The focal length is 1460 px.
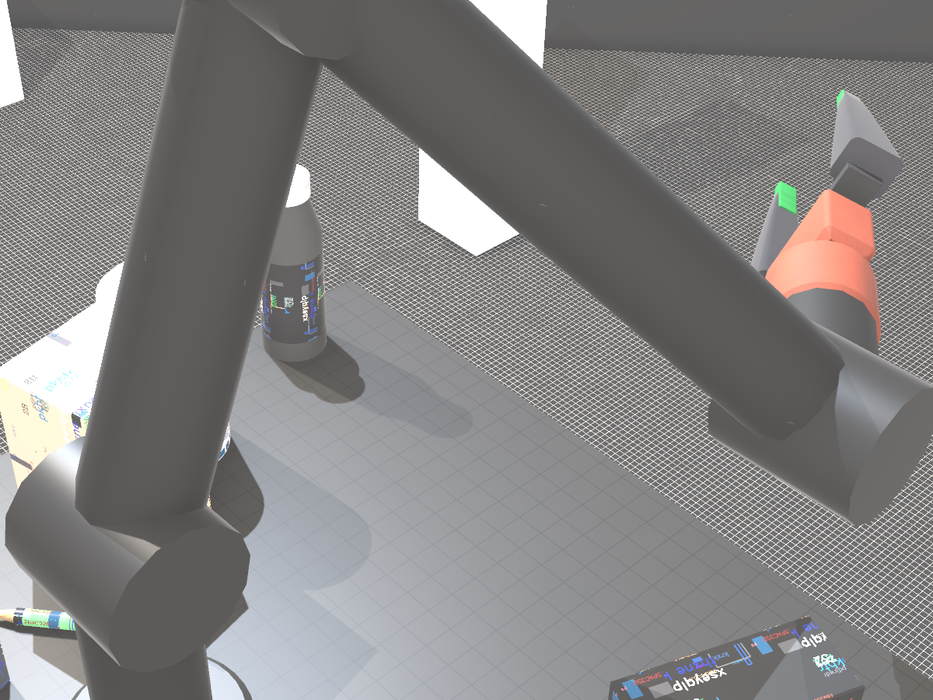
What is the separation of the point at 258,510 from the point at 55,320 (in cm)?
173.0

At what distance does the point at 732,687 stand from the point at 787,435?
0.126 meters

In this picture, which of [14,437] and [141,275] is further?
[14,437]

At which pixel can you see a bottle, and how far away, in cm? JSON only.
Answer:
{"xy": [295, 281], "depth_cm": 91.5}

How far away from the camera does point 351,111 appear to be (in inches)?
120.22

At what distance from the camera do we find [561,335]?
8.127 feet

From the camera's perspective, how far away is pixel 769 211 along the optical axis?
2.970ft

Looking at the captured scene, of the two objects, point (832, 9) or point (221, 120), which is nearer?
point (221, 120)

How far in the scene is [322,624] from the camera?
78.2 cm

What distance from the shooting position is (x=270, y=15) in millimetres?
487

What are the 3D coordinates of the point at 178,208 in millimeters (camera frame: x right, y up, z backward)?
(-105, 51, -532)

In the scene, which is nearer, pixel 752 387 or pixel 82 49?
pixel 752 387

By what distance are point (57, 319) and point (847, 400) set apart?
2.041m

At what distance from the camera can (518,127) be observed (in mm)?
542

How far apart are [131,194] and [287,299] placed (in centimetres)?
195.0

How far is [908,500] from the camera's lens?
2.186m

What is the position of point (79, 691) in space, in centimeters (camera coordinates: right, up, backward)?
(-18.6, -16.4, -70.2)

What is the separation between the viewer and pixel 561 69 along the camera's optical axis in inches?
126.95
